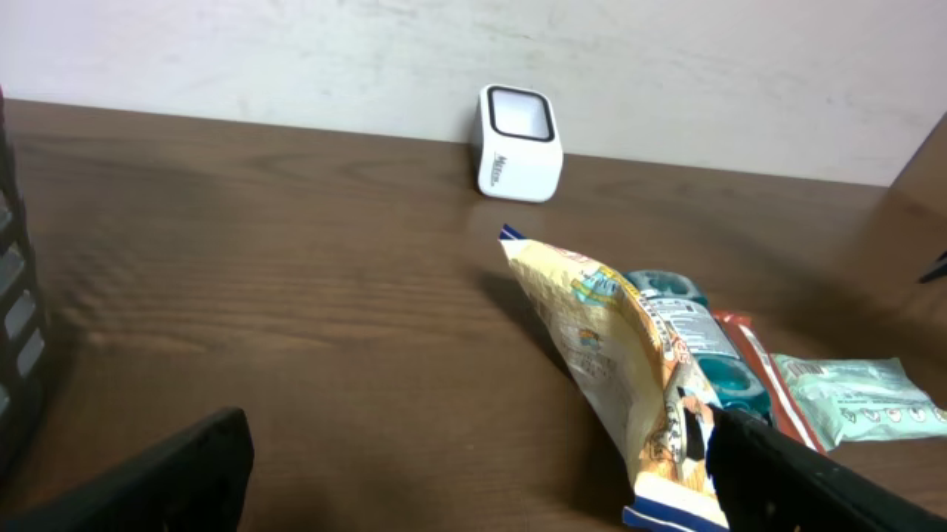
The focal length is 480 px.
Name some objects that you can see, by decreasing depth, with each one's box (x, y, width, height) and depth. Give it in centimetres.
1. white cube device: [471, 84, 93, 118]; 49.4 cm
2. teal plastic bottle: [623, 270, 149, 153]; 37.2 cm
3. light green packet: [772, 355, 175, 96]; 33.0 cm
4. red snack wrapper: [713, 310, 113, 144]; 31.5 cm
5. yellow snack bag: [500, 226, 227, 305]; 23.5 cm
6. black basket: [0, 92, 49, 379]; 20.0 cm

